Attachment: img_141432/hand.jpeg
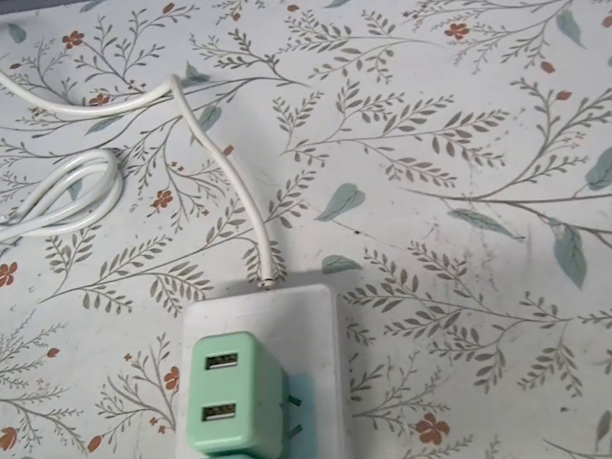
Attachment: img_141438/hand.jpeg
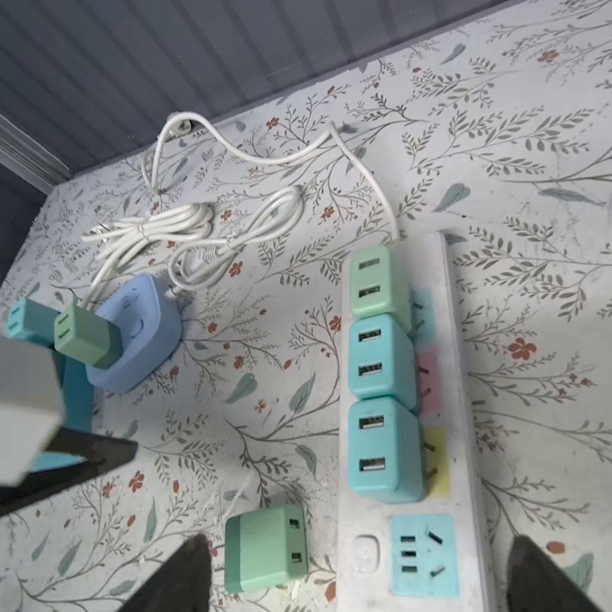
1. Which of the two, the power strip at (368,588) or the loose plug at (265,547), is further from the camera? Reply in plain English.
The loose plug is further.
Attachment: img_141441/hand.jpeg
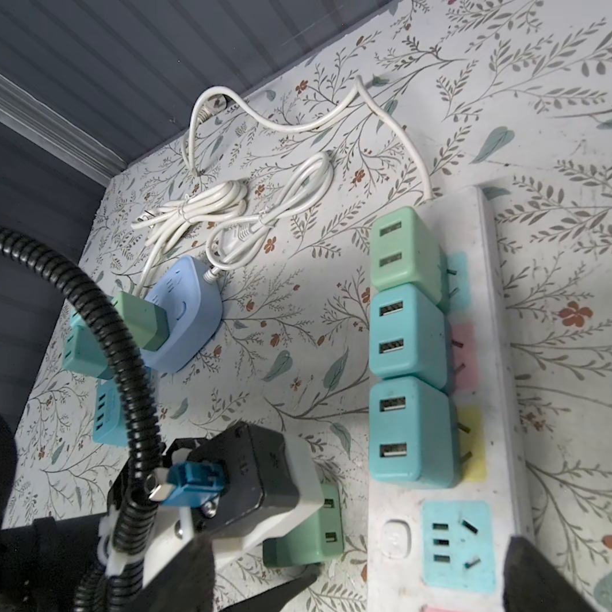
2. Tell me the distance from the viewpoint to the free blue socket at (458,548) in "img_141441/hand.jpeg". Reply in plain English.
Roughly 0.177 m from the viewpoint.
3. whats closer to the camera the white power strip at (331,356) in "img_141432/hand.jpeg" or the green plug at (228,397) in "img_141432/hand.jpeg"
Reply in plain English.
The green plug is nearer.
